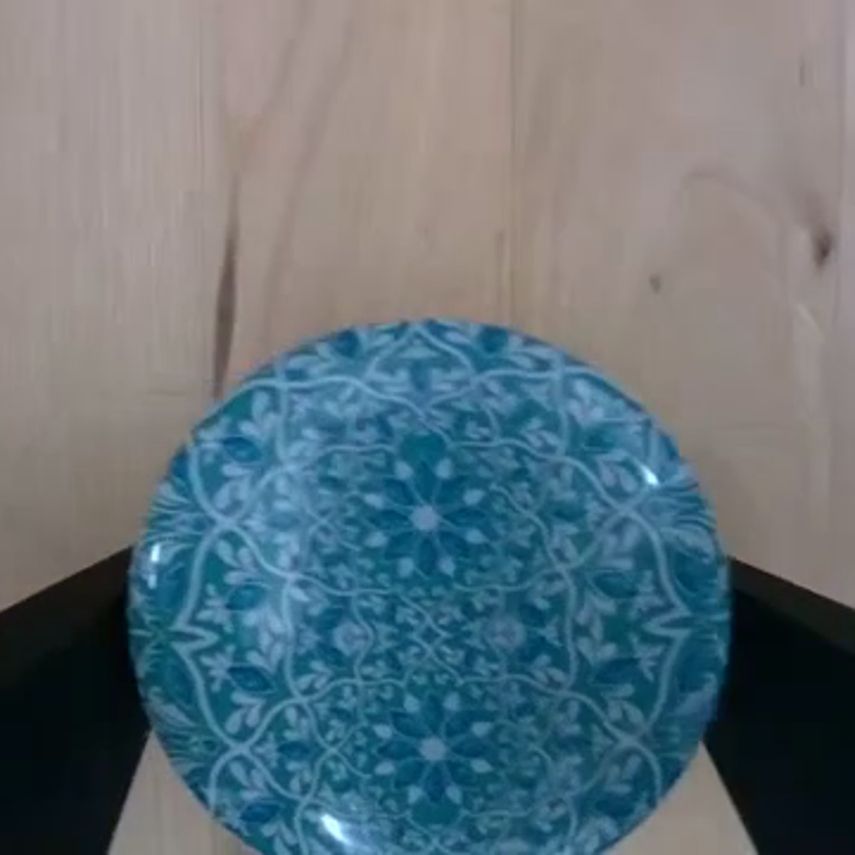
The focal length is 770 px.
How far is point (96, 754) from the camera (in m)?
0.080
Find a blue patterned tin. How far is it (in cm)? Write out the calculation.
Position in the image: (435, 590)
Edge pixels: (129, 586), (727, 586)
Apparent size = 727 - 129 = 598 px
Actual size: about 6.2 cm
Distance from the camera = focal length * actual size / apparent size = 770 * 6.2 / 598 = 8.0 cm
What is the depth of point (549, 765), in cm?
8.0
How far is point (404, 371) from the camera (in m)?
0.080
